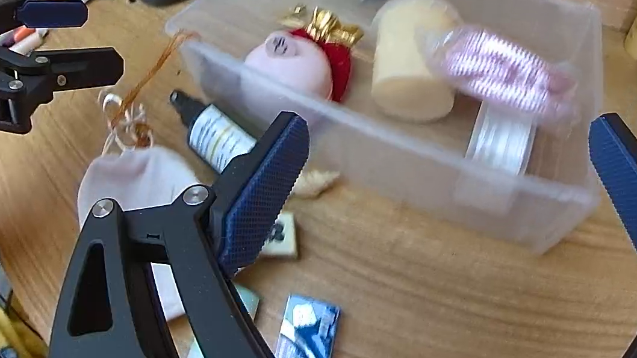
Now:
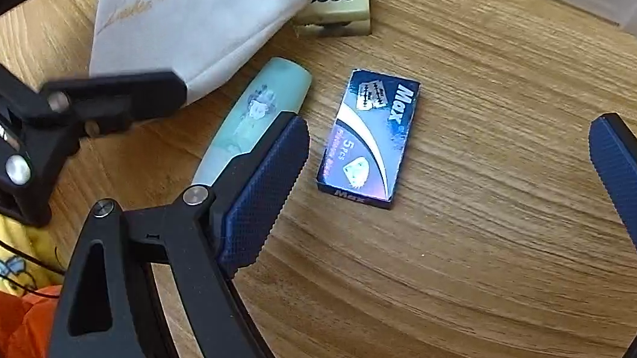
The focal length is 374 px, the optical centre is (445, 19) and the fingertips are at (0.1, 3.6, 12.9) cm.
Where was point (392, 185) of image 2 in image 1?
out of view
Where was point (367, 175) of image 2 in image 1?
out of view
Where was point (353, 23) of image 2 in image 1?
[285, 257]
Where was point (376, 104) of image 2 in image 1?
[308, 322]
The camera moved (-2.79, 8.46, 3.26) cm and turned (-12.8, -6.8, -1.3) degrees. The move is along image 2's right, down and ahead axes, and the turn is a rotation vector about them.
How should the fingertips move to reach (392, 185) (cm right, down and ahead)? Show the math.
Match in image 1: out of view, so can't triangulate
Depth ~ 11.7 cm
Right of the camera ~ -1.8 cm
Down from the camera ~ 5.6 cm
From the fingertips = (right, down, depth) - fingertips = (-1.8, 5.6, 11.7) - (0.1, 3.6, 12.9) = (-1.9, 2.0, -1.2) cm
Between the fingers? maybe
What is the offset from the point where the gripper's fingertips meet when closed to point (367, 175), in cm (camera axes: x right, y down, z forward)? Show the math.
Match in image 1: out of view, so can't triangulate
Depth ~ 11.8 cm
Right of the camera ~ -2.7 cm
Down from the camera ~ 5.4 cm
From the fingertips = (right, down, depth) - fingertips = (-2.7, 5.4, 11.8) - (0.1, 3.6, 12.9) = (-2.8, 1.8, -1.1) cm
Between the fingers? maybe
